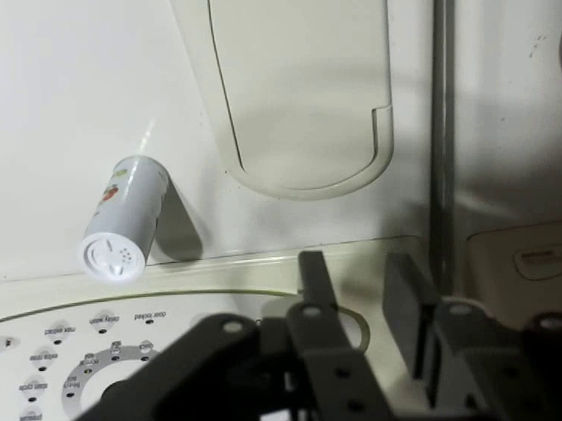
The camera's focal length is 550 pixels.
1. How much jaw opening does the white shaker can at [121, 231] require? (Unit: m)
0.038 meters
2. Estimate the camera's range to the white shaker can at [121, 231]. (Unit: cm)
32.1 centimeters
